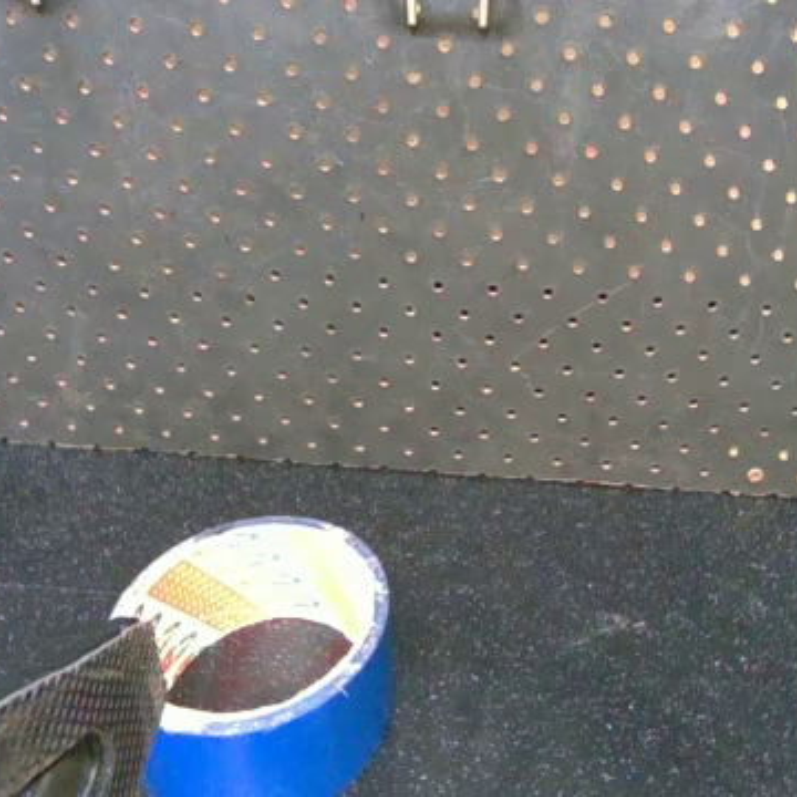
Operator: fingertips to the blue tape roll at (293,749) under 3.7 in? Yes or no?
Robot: No
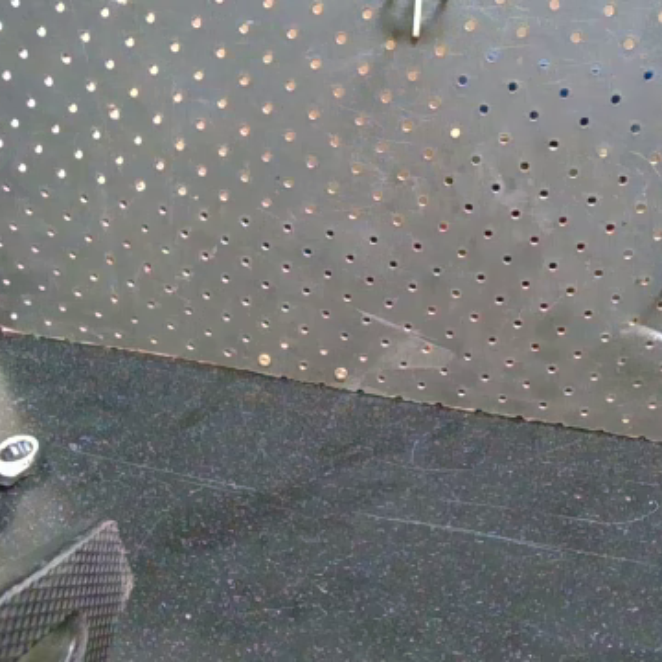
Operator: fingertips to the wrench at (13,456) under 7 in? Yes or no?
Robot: No
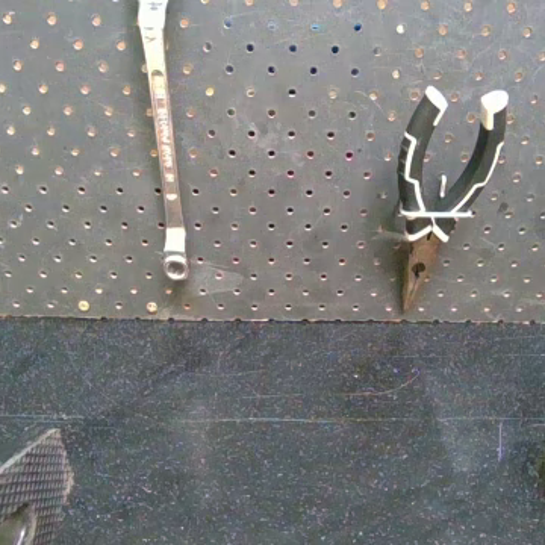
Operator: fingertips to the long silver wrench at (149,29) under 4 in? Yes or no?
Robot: No
